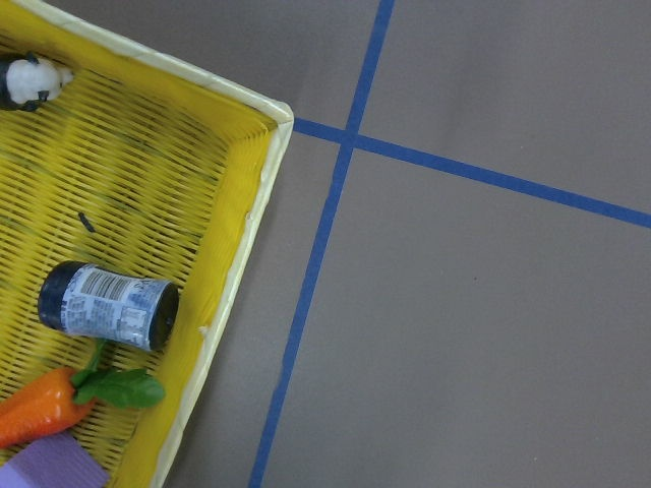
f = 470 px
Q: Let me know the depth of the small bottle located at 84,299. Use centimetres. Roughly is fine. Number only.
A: 31
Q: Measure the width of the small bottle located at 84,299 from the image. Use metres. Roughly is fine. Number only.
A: 0.04
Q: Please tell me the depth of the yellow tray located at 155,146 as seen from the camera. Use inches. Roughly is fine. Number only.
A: 13
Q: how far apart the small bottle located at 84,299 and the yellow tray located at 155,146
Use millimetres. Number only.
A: 115
